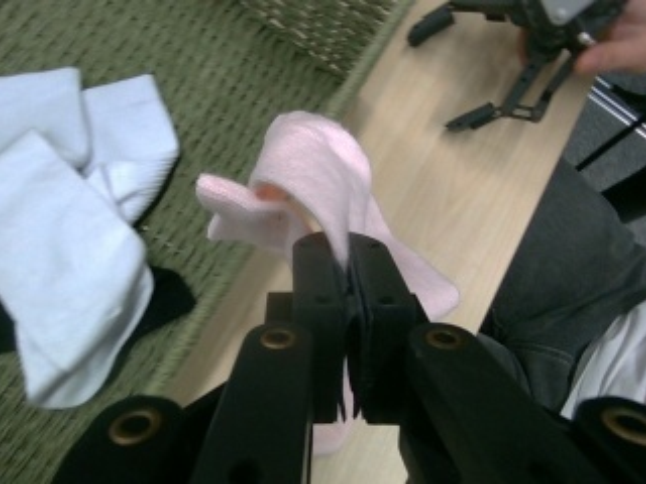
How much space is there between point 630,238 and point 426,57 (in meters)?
0.314

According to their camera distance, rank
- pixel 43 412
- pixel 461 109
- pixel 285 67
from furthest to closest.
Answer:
pixel 461 109 → pixel 285 67 → pixel 43 412

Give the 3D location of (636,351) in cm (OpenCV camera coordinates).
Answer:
(29.1, 10.2, 42.3)

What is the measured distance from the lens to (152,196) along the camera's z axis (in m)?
0.290

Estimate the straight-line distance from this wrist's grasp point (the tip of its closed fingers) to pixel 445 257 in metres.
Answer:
0.264

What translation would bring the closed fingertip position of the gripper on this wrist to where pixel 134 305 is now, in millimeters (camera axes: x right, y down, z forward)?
(-118, 32, 148)

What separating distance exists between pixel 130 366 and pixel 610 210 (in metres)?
0.516

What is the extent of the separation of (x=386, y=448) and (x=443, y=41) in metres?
0.340

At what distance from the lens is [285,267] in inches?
12.67

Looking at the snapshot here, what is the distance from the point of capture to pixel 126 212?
10.90 inches

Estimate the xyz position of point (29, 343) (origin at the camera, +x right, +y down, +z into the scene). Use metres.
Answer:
(-0.164, 0.057, 0.233)

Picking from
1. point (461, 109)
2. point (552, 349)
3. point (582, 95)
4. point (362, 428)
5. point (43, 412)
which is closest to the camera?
point (43, 412)

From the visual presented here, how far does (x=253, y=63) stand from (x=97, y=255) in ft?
0.608

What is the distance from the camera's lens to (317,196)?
0.375ft

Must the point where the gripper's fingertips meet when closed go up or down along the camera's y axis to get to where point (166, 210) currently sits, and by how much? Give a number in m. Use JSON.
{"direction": "up", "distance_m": 0.029}

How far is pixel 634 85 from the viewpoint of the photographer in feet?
4.327

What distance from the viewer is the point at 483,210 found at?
0.376 meters

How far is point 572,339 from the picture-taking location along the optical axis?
1.525 feet

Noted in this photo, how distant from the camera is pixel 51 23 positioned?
0.976ft

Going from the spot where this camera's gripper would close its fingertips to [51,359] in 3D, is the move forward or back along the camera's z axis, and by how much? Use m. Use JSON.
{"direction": "forward", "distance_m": 0.114}

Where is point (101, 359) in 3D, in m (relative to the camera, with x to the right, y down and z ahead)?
(-0.131, 0.070, 0.250)

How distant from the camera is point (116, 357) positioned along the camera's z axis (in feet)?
0.844

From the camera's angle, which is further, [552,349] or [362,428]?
[552,349]

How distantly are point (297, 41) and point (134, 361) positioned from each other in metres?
0.265

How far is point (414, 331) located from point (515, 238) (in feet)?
1.112

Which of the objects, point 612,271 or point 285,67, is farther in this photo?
point 612,271

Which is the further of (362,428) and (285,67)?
(285,67)
